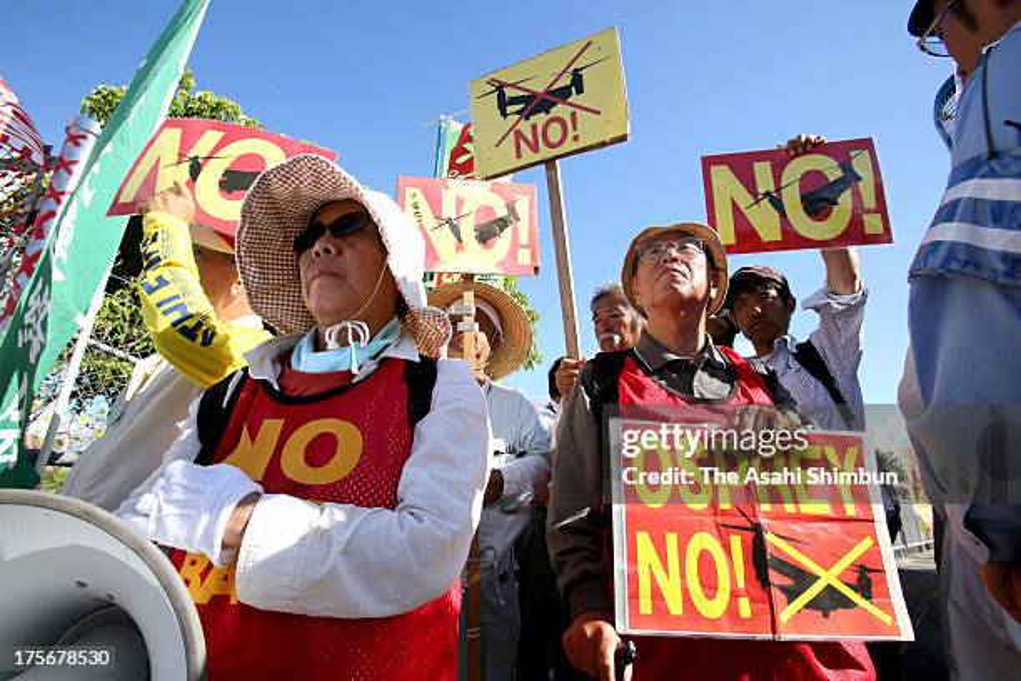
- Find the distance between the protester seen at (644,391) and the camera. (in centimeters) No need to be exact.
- 138 cm.
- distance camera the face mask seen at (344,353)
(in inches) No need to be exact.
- 49 in.
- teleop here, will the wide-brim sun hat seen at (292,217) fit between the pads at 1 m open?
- Yes.
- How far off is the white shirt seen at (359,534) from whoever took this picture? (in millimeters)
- 969 mm.
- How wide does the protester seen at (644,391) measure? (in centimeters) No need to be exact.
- 43 cm.
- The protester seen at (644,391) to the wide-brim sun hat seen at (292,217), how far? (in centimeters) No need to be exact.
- 71 cm.
